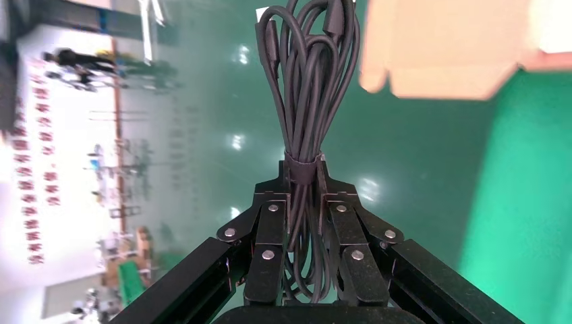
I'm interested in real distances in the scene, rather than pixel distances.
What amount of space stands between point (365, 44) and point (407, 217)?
0.315m

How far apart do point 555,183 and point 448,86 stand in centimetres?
17.8

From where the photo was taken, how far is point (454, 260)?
0.463 m

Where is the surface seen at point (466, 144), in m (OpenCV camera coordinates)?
(0.265, -0.032, 0.430)

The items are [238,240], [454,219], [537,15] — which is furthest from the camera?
[454,219]

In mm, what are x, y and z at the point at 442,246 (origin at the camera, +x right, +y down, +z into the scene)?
(254, 132, 475)

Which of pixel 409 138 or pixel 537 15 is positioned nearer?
pixel 537 15

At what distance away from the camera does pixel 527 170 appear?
38.0 cm

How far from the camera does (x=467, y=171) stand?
17.10 inches

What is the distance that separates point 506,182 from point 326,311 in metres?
0.441

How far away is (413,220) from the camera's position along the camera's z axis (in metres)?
0.509

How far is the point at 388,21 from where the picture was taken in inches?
18.57

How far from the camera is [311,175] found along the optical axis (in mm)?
153

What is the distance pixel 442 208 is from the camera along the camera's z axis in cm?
46.8

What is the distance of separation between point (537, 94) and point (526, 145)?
0.210 ft

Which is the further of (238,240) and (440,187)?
(440,187)

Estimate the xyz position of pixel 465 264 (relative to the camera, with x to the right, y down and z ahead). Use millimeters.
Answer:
(278, 155, 454)

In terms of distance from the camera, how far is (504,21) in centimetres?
35.3

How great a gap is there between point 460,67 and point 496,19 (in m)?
0.064

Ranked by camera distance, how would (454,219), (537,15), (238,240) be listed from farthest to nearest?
(454,219) > (537,15) > (238,240)

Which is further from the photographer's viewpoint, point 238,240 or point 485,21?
point 485,21

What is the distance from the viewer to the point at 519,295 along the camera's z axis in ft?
1.330

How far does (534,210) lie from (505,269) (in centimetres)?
9.7
